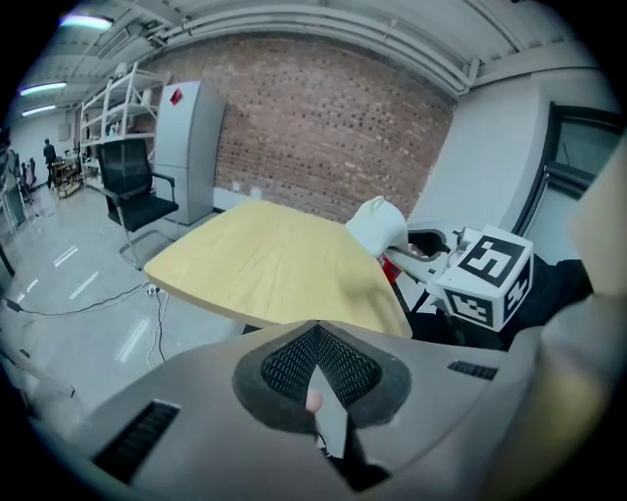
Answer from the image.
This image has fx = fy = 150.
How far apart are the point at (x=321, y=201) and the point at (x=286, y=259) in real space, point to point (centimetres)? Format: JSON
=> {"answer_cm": 151.6}
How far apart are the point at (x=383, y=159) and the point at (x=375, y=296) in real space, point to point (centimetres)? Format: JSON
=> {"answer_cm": 169.0}
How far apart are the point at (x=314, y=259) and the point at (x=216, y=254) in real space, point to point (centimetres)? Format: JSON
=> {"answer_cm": 24.7}
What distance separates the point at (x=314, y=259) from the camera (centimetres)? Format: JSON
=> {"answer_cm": 40.1}
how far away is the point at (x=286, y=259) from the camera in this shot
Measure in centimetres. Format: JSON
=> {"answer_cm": 36.4}
